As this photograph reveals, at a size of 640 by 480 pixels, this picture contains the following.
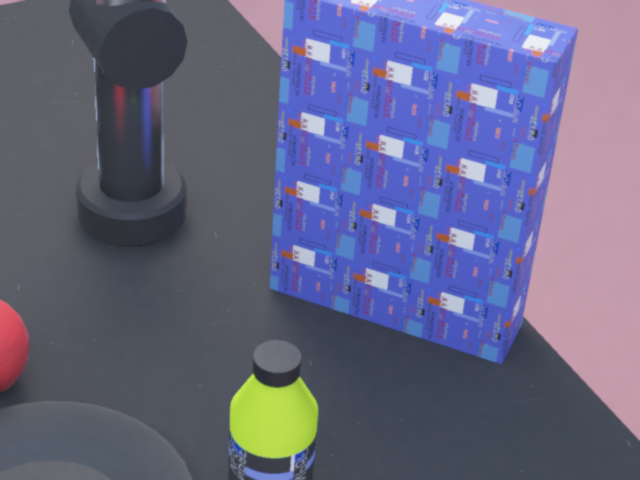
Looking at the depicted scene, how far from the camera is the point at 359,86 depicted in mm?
1049

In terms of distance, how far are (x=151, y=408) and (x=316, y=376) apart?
0.130 meters

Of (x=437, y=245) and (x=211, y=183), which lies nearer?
(x=437, y=245)

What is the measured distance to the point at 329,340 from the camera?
1.152 metres

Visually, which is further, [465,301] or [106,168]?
[106,168]

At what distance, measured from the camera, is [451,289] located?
3.674 ft

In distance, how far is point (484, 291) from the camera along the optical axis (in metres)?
1.108

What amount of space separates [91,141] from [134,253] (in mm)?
173

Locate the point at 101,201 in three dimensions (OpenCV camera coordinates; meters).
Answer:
(-0.183, -0.032, 1.221)

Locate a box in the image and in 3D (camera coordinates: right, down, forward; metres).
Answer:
(416, 162), at (0.071, -0.057, 1.066)

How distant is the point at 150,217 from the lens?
1213mm

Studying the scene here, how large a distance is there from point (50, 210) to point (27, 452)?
295 millimetres

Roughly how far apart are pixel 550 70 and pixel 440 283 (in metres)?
0.214

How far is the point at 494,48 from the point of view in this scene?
3.238ft

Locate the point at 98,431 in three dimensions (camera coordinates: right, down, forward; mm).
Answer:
(-158, 137, 1040)

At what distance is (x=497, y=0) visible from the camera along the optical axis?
352.0 cm

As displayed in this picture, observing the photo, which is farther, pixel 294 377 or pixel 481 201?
pixel 481 201

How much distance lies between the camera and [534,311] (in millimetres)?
2605
